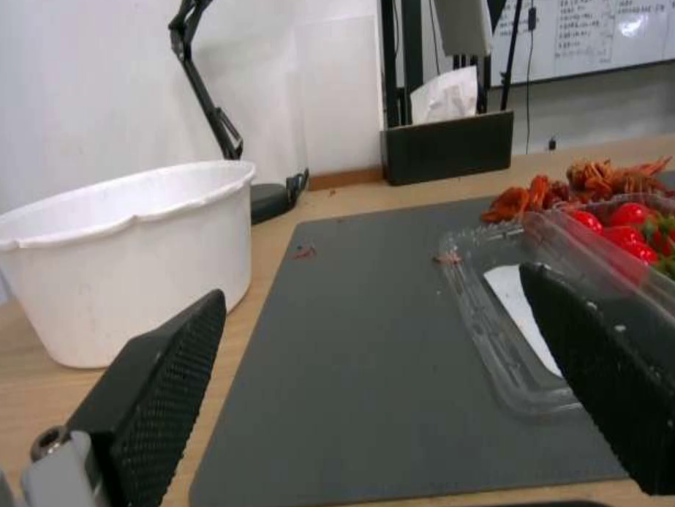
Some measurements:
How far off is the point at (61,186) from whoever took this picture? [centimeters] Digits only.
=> 79.0
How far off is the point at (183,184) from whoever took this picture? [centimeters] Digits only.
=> 44.2
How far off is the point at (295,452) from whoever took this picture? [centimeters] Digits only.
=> 19.3
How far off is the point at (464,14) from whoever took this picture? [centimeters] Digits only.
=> 124.2
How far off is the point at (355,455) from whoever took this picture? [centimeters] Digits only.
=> 18.5
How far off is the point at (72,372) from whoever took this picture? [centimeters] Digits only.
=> 29.5
